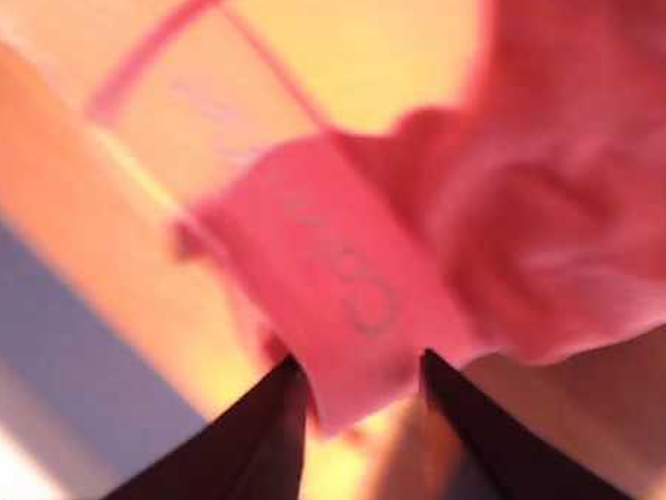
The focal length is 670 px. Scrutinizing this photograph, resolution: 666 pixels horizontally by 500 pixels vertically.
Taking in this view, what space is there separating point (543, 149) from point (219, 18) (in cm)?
7.7

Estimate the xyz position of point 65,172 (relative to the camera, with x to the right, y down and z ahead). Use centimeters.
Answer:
(-7.6, -2.2, 19.3)

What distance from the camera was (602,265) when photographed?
0.430 feet

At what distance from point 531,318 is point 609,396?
25 millimetres

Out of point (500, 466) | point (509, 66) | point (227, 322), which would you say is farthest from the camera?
point (227, 322)

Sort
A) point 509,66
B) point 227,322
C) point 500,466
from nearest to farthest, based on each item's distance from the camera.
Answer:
point 500,466
point 509,66
point 227,322

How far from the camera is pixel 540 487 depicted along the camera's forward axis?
8.2 cm

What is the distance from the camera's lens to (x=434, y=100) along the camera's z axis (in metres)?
0.14

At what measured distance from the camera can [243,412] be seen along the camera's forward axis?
0.10m

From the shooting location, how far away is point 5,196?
0.21 m

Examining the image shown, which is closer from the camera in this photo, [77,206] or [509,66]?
[509,66]

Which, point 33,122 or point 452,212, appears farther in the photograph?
point 33,122

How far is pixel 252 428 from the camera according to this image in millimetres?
98

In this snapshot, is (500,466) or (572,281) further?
(572,281)

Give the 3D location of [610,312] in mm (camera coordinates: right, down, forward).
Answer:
(55, 12, 132)

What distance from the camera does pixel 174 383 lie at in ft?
0.67

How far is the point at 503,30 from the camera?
0.417 feet

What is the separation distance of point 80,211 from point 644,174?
0.495 feet

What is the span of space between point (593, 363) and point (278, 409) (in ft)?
0.24

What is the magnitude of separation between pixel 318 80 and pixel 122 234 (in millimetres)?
81

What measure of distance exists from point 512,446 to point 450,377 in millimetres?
25

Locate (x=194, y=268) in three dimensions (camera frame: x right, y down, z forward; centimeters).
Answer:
(-3.8, 0.5, 18.3)

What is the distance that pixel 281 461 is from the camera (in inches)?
4.14
